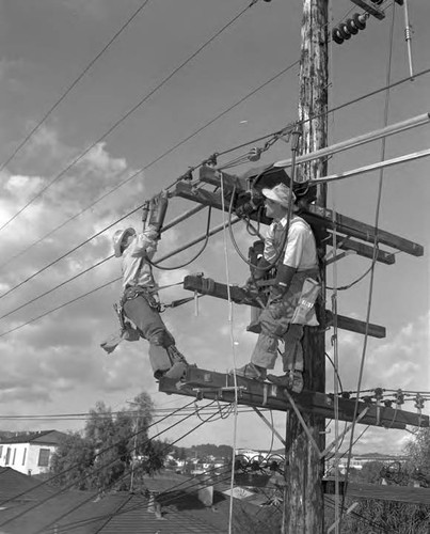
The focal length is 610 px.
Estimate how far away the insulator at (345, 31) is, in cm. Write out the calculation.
Opposite edges: (340, 24), (349, 39)
True size: about 23.1 cm
Apparent size = sqrt((349 - 340)^2 + (39 - 24)^2) = 17 px
Distance from the camera = focal length * true size / apparent size = 610 * 23.1 / 17 = 828.9 cm
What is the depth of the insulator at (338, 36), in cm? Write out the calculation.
Opposite edges: (339, 27), (339, 44)
True size: about 24.4 cm
Apparent size = 44 - 27 = 17 px
Distance from the camera = focal length * true size / apparent size = 610 * 24.4 / 17 = 875.5 cm
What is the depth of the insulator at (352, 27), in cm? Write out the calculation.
Opposite edges: (350, 18), (350, 37)
True size: about 26.2 cm
Apparent size = 37 - 18 = 19 px
Distance from the camera = focal length * true size / apparent size = 610 * 26.2 / 19 = 841.2 cm
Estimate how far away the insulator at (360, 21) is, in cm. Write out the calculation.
Opposite edges: (359, 13), (359, 30)
True size: about 23.0 cm
Apparent size = 30 - 13 = 17 px
Distance from the camera = focal length * true size / apparent size = 610 * 23.0 / 17 = 825.3 cm
